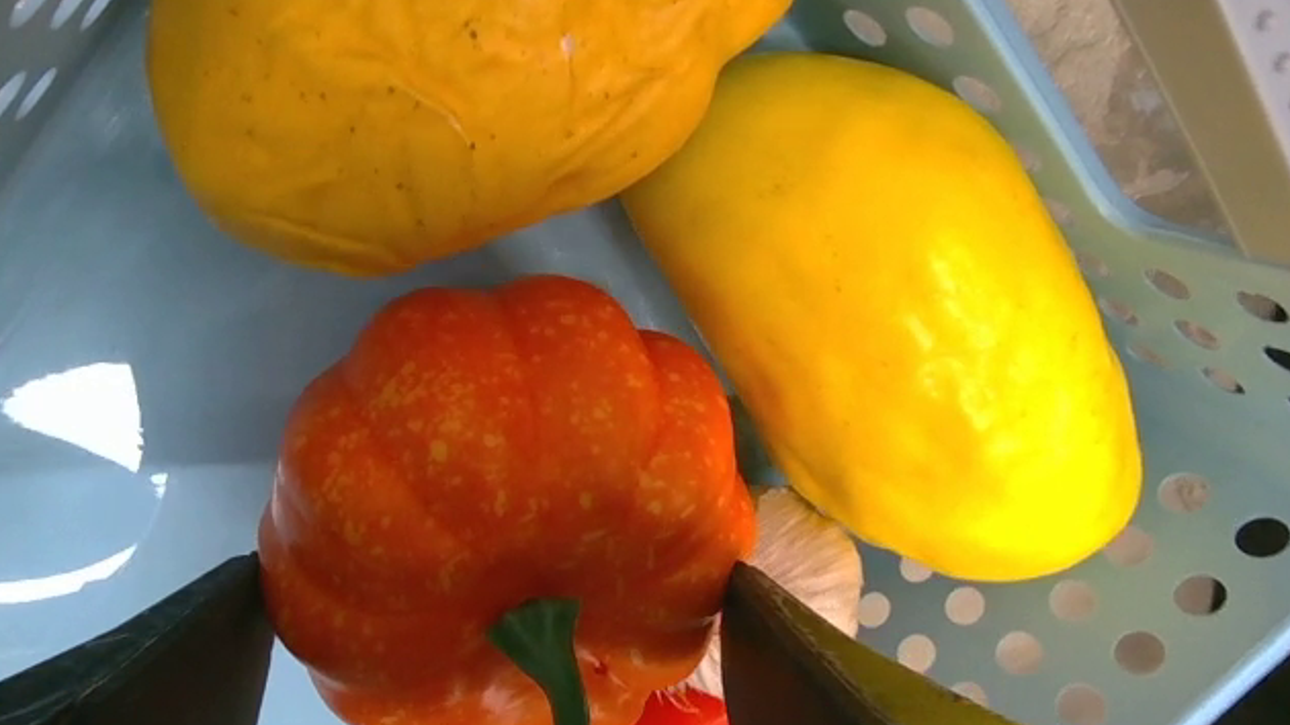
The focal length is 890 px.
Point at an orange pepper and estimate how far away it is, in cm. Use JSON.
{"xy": [502, 492], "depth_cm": 11.8}
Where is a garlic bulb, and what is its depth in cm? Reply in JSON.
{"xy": [797, 562], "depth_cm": 16.9}
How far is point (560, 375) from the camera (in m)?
0.123
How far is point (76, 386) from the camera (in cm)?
15.3
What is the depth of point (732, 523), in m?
0.137
